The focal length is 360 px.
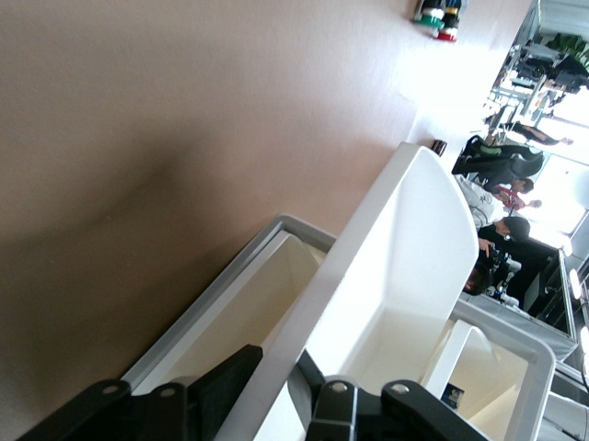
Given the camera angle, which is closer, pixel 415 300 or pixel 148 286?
pixel 148 286

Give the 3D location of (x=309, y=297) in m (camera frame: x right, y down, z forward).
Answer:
(0.005, 0.029, 0.145)

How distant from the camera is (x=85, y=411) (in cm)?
10.0

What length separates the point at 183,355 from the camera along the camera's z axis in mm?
316

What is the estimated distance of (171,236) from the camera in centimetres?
28.1

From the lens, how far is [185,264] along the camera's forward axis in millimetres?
309

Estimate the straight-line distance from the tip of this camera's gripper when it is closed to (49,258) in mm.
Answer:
147

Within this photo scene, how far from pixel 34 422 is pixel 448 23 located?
66.2cm

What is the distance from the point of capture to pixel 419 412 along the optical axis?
9.8cm

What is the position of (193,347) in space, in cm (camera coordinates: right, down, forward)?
(-9.4, 11.1, 32.1)

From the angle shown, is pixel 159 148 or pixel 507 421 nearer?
pixel 159 148

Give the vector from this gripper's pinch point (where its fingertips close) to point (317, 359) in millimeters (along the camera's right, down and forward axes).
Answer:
(25, 31, 82)

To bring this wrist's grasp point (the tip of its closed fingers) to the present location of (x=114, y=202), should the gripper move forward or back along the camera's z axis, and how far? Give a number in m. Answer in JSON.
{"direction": "forward", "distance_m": 0.061}

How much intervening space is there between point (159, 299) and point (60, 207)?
5.01 inches

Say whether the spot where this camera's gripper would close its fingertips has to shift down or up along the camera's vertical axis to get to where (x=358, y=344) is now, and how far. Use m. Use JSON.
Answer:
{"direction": "down", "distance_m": 0.041}

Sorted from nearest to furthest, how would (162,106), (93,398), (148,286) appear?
(93,398), (162,106), (148,286)

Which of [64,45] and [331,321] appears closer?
[64,45]

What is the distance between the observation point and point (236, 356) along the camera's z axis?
0.144 meters

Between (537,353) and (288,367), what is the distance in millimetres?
279

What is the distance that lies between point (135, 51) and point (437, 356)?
316 millimetres

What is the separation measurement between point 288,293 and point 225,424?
0.942 ft

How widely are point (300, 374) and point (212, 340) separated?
0.225 meters

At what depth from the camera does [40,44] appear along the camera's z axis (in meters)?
0.158

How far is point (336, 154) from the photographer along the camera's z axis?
1.507 ft

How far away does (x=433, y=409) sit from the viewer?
100 mm

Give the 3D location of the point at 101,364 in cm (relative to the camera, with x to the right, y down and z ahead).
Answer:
(-15.4, 11.0, 27.8)

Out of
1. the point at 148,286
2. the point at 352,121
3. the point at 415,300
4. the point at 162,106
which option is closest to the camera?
the point at 162,106
